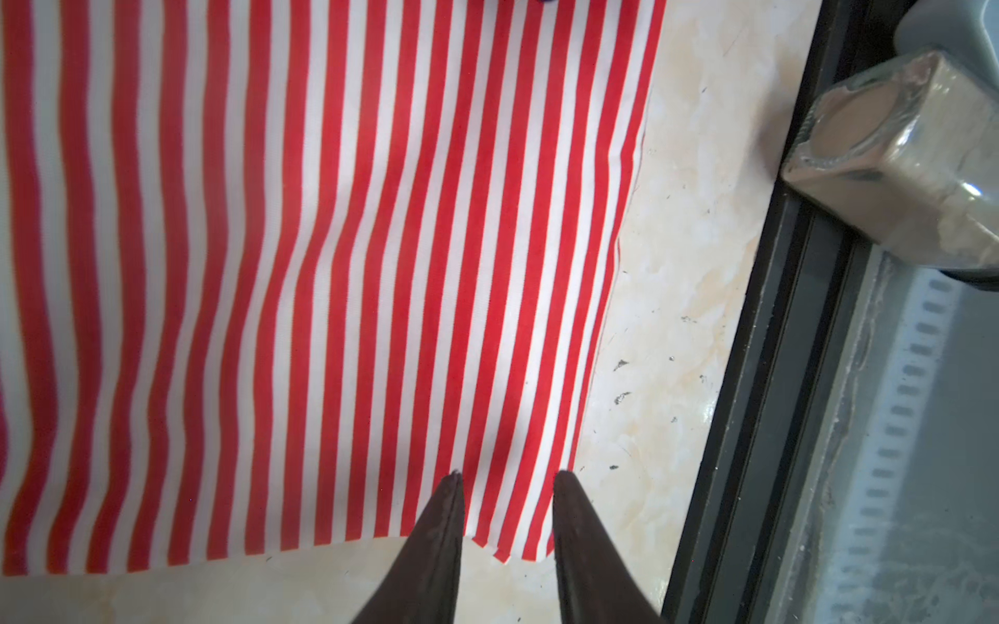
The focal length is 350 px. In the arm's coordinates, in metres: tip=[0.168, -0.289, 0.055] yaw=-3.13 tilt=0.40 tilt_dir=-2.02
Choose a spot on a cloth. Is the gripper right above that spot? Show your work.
Cloth: pixel (314, 198)
Where the gripper would land: (479, 430)
Error right in the picture ≈ -0.051 m
Error up in the picture ≈ 0.079 m
Picture right, in the arm's axes = (cos(yaw), sin(yaw)) = (cos(-3.13), sin(-3.13)) = (-1.000, -0.012)
Picture up, in the arm's axes = (-sin(yaw), cos(yaw)) = (0.012, -1.000)
Move = error right × picture right + error up × picture up = -0.051 × (-1.000, -0.012) + 0.079 × (0.012, -1.000) = (0.052, -0.078) m
Target = tip + move = (0.168, -0.289) + (0.052, -0.078) = (0.220, -0.367) m
Length of the move = √(0.052² + (-0.078)²) = 0.094 m
Lined up (within 0.02 m)? 0.094 ≥ 0.02, so no
